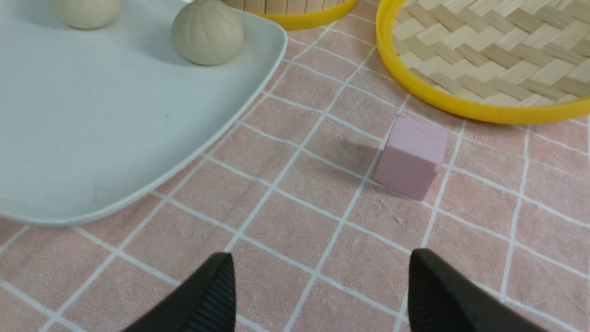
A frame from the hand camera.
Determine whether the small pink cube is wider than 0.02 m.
Yes.
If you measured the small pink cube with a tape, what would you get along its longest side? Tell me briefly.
Approximately 0.048 m.
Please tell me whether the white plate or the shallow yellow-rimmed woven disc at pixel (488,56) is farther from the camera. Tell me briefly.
Farther: the shallow yellow-rimmed woven disc
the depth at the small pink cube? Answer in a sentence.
The camera is 0.247 m from the small pink cube.
